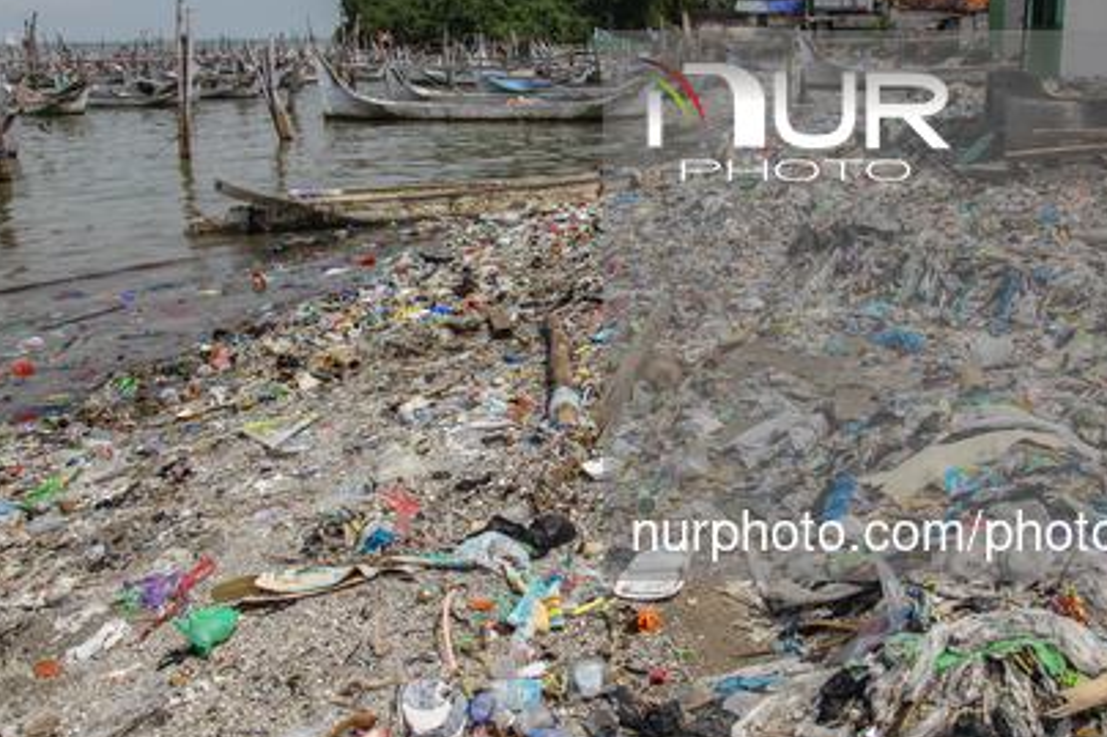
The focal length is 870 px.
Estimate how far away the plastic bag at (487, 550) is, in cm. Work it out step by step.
Edges: (453, 550), (529, 550)
Actual span ≈ 30.4 cm
Span in the image = 529 − 453 = 76 px
Depth = focal length × actual span ÷ span in the image = 870 × 30.4 ÷ 76 = 348.0 cm
